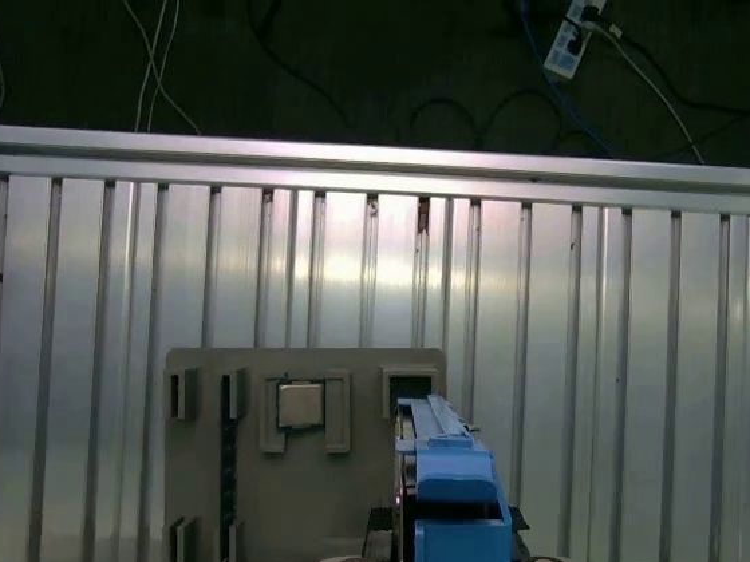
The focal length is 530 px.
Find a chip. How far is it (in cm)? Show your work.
Pixel: (299, 406)
Endpoints: (277, 405), (323, 405)
Apparent span = 323 - 277 = 46 px
Physical span ≈ 3.3 cm
Distance = focal length · physical span / apparent span = 530 · 3.3 / 46 = 38.0 cm
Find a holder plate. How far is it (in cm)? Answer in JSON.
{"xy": [344, 483], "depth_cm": 39.4}
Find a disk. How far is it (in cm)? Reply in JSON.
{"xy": [450, 537], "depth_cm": 11.3}
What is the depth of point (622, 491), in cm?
41.0
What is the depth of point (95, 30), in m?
1.242
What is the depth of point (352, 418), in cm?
39.5
